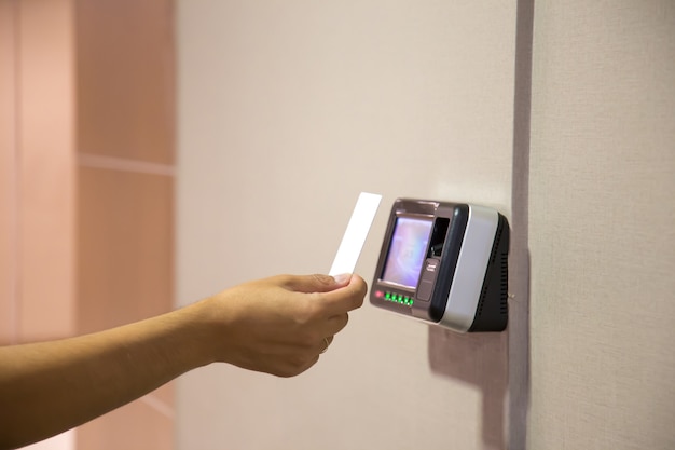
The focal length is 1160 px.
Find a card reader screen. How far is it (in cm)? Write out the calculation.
Position in the image: (407, 250)
Edges: (398, 284), (416, 218)
Apparent span = √((416 − 398)² + (284 − 218)²) = 68 px
True span ≈ 6.8 cm
Distance = focal length × true span ÷ apparent span = 1160 × 6.8 ÷ 68 = 116.0 cm
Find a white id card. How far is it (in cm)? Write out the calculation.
Position in the image: (355, 234)
Edges: (338, 274), (372, 194)
Apparent span = √((372 − 338)² + (274 − 194)²) = 87 px
True span ≈ 8.5 cm
Distance = focal length × true span ÷ apparent span = 1160 × 8.5 ÷ 87 = 113.3 cm
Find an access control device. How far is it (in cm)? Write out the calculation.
Position in the image: (444, 264)
Edges: (386, 232), (507, 302)
Apparent span = √((507 − 386)² + (302 − 232)²) = 140 px
True span ≈ 13.2 cm
Distance = focal length × true span ÷ apparent span = 1160 × 13.2 ÷ 140 = 109.4 cm
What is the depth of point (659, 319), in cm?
98.7
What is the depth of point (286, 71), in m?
1.426
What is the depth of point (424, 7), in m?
1.197
